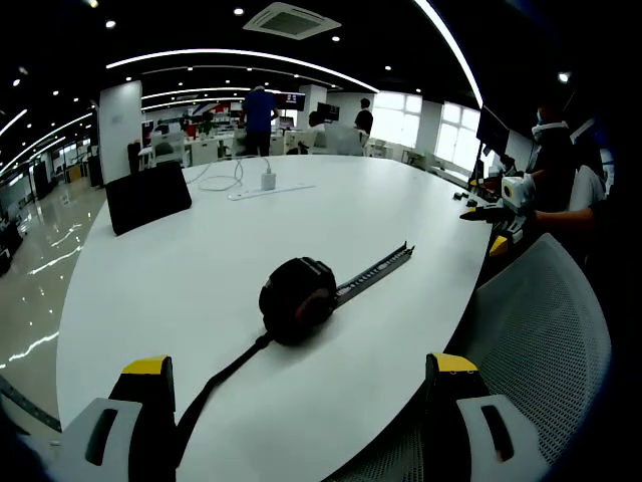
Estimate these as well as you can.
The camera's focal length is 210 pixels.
Q1. In this picture, how far from the camera is point (329, 157), in centimeters? Digits only.
A1. 134.9

Q2. Estimate how far from the lens the black tape measure seen at (297, 299) is. [centimeters] Digits only.
A2. 19.5

Q3. Checking: how far is point (174, 158) from my camera right now, in centimeters? Digits only.
A3. 234.2

Q4. what is distance of point (354, 218) to the camera
[centimeters] Digits only.
A4. 52.3

Q5. So how far away from us is point (171, 351) in this picture, in centimeters? Digits only.
A5. 19.0

Q6. Is the camera closer to point (384, 421) than to point (460, 118)? Write 1 for yes and 0 for no.
A6. 1

Q7. How far does point (168, 221) lie from the point of view of this shot, in centimeters? Digits only.
A7. 43.3

